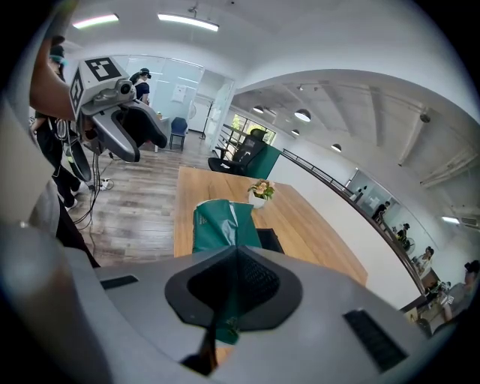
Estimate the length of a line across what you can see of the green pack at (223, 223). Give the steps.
Actual size ≈ 7.3 cm
Endpoints: (193, 227), (253, 221)
Size in the image = √((253 − 193)² + (227 − 221)²) = 60 px
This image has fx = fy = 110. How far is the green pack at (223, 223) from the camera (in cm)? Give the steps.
Distance from the camera = focal length × actual size ÷ size in the image = 110 × 7.3 ÷ 60 = 13.4 cm
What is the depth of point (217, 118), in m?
3.46
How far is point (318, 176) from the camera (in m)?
0.88
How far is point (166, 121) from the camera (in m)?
2.56
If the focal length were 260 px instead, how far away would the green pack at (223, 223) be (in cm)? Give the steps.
Distance from the camera = focal length × actual size ÷ size in the image = 260 × 7.3 ÷ 60 = 31.6 cm
